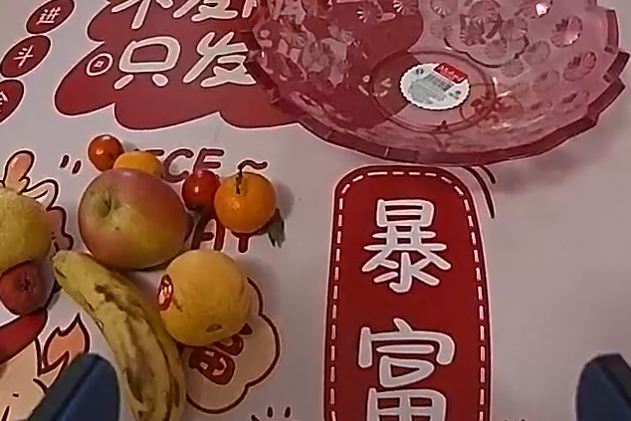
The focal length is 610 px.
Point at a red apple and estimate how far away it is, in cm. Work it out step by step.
Position in the image: (132, 216)
Edges: (132, 170), (132, 269)
Size in the image = 269 - 170 = 99 px
True size ≈ 5.9 cm
Depth = focal length * true size / size in the image = 610 * 5.9 / 99 = 36.4 cm
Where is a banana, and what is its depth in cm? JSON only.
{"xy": [148, 364], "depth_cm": 30.3}
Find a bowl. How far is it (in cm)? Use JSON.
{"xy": [408, 45], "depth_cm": 49.7}
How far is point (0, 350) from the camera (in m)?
0.340
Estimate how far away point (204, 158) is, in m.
0.434
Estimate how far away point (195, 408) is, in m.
0.319
